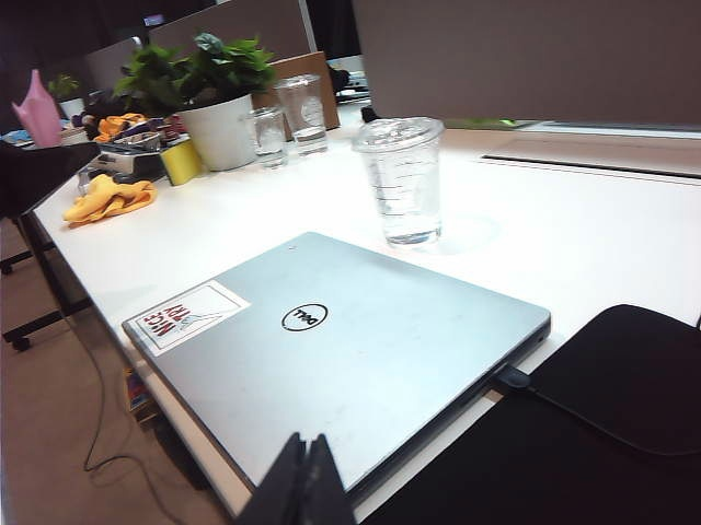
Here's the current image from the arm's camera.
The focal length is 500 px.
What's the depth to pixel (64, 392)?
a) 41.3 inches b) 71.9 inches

b

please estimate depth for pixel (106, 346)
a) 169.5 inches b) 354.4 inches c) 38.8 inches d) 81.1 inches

d

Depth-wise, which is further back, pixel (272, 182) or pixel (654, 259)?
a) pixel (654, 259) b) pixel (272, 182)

b

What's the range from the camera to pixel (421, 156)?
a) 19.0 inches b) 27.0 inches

a

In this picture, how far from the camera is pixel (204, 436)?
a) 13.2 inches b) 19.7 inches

a

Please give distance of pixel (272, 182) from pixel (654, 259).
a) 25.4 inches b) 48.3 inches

a

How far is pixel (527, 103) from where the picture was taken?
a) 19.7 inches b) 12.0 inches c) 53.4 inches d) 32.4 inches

d

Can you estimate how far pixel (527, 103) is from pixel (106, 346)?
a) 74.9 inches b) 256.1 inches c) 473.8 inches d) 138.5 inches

a

